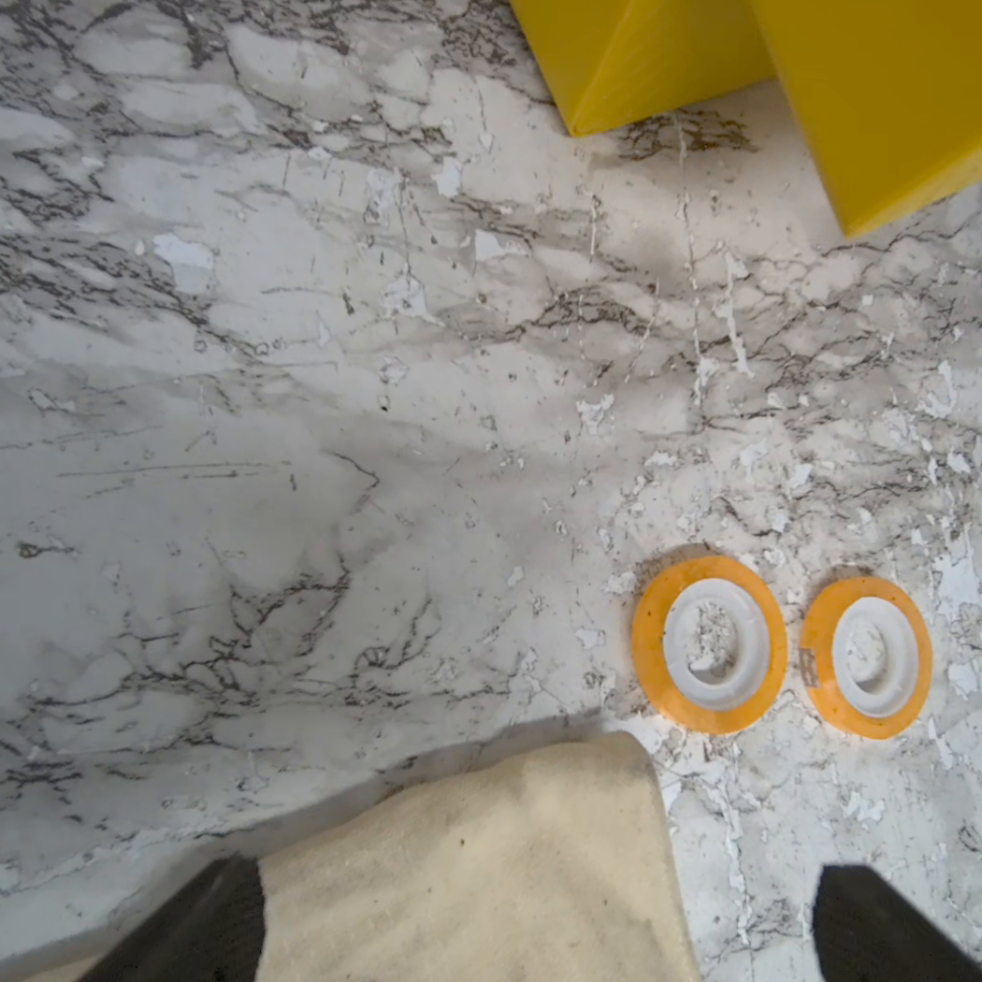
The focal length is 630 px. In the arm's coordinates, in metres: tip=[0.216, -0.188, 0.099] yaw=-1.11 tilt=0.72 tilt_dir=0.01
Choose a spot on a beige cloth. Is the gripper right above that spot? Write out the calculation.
Beige cloth: at (475, 925)
Going straight down, the gripper lands at: (434, 789)
Error right in the picture ≈ 0.013 m
Error up in the picture ≈ -0.034 m
Picture right, in the arm's axes = (cos(yaw), sin(yaw)) = (cos(-1.11), sin(-1.11)) = (0.445, -0.896)
Picture up, in the arm's axes = (-sin(yaw), cos(yaw)) = (0.896, 0.445)
Move = error right × picture right + error up × picture up = 0.013 × (0.445, -0.896) + (-0.034) × (0.896, 0.445) = (-0.025, -0.027) m
Target = tip + move = (0.216, -0.188) + (-0.025, -0.027) = (0.191, -0.215) m
Distance to move = √((-0.025)² + (-0.027)²) = 0.037 m
Lined up (within 0.02 m)? 0.037 ≥ 0.02, so no
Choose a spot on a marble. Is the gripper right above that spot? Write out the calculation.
Marble: at (201, 395)
Going straight down, the gripper lands at: (434, 789)
Error right in the picture ≈ -0.064 m
Error up in the picture ≈ 0.100 m
Picture right, in the arm's axes = (cos(yaw), sin(yaw)) = (cos(-1.11), sin(-1.11)) = (0.445, -0.896)
Picture up, in the arm's axes = (-sin(yaw), cos(yaw)) = (0.896, 0.445)
Move = error right × picture right + error up × picture up = -0.064 × (0.445, -0.896) + 0.100 × (0.896, 0.445) = (0.061, 0.102) m
Target = tip + move = (0.216, -0.188) + (0.061, 0.102) = (0.277, -0.086) m
Distance to move = √(0.061² + 0.102²) = 0.119 m
Lined up (within 0.02 m)? 0.119 ≥ 0.02, so no
